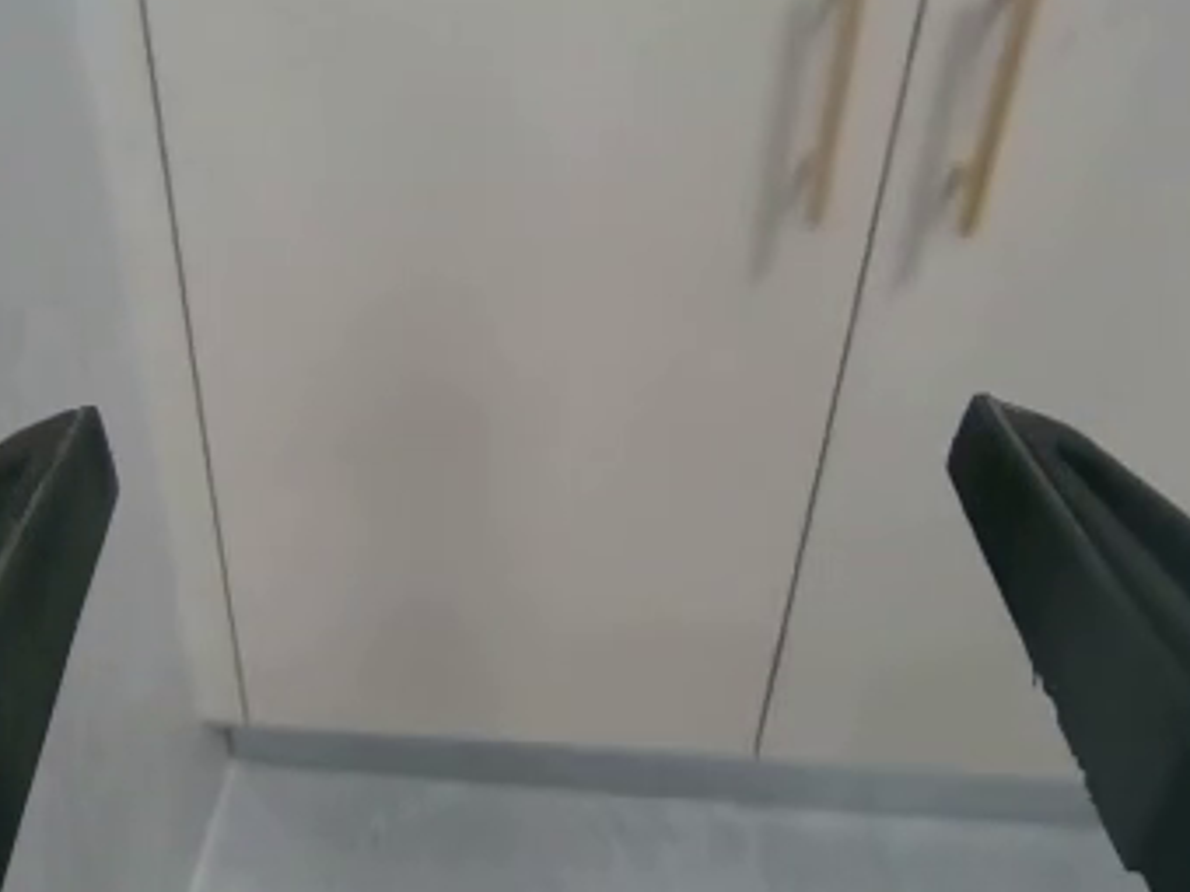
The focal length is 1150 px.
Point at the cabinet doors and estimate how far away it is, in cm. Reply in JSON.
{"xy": [530, 197], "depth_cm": 62.2}
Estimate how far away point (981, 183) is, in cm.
58.8
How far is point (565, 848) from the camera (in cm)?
91.8
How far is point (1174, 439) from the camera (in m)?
0.679
